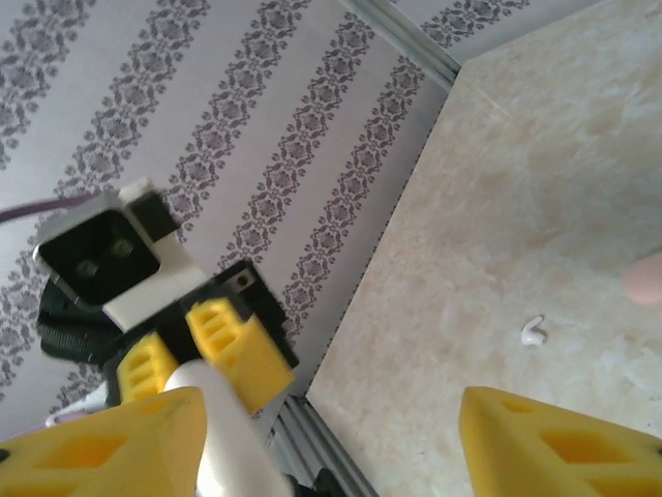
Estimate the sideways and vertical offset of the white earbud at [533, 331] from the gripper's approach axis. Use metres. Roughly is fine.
Right 0.20 metres / down 0.18 metres.

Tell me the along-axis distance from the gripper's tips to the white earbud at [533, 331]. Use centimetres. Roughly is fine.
26 centimetres.

